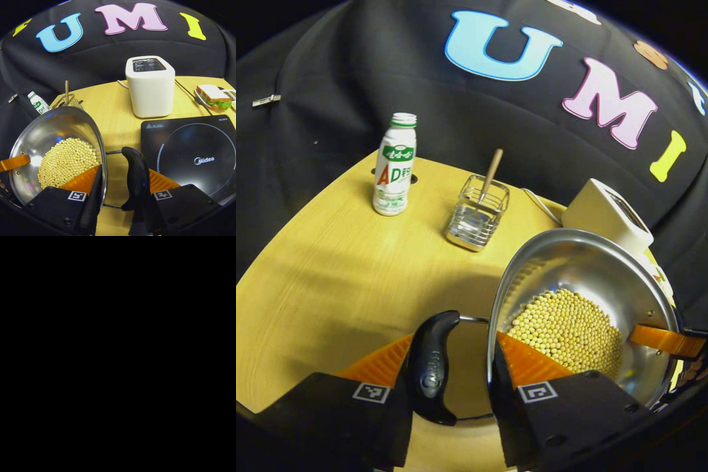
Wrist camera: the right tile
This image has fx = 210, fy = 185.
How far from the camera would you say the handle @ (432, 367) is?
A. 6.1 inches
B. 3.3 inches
B. 3.3 inches
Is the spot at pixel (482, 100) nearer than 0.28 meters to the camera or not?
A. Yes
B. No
B. No
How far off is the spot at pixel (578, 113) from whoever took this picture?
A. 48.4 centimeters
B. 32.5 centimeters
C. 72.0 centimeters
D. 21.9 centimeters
A. 48.4 centimeters
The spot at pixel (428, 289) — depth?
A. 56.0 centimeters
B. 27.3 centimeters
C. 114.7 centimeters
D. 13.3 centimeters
B. 27.3 centimeters
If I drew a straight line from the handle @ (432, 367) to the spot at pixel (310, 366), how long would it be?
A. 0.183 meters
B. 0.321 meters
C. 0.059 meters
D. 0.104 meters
A. 0.183 meters
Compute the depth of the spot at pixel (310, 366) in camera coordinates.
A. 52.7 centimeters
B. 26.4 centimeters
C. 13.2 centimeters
C. 13.2 centimeters
